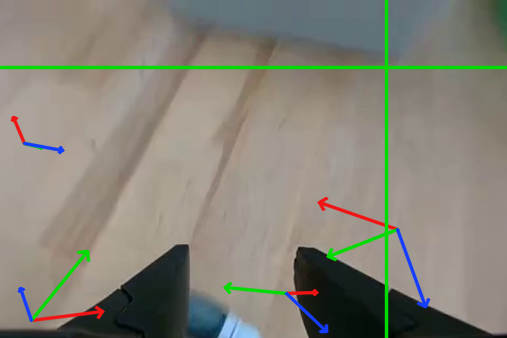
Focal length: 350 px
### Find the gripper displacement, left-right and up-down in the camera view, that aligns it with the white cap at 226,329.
Left: 0.002 meters and down: 0.053 meters

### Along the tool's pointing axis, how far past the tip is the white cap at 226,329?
0.029 meters

